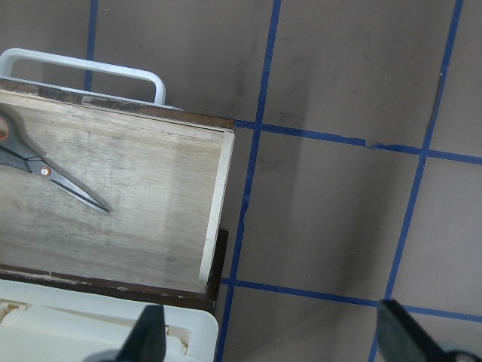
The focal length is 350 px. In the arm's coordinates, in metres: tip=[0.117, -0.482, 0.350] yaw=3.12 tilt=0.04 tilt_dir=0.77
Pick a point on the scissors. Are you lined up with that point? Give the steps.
Scissors: pixel (17, 154)
Going straight down, the gripper lands at: (259, 190)
Error right in the image ≈ -0.269 m
Error up in the image ≈ 0.063 m
Image right, in the arm's axes = (cos(yaw), sin(yaw)) = (cos(3.12), sin(3.12)) = (-1.000, 0.022)
Image up, in the arm's axes = (-sin(yaw), cos(yaw)) = (-0.022, -1.000)
Move = error right · image right + error up · image up = -0.269 · (-1.000, 0.022) + 0.063 · (-0.022, -1.000) = (0.268, -0.069) m
New position = tip + move = (0.117, -0.482) + (0.268, -0.069) = (0.385, -0.551) m
Distance to move = √(0.268² + (-0.069)²) = 0.277 m
Lined up (within 0.02 m)? 0.277 ≥ 0.02, so no
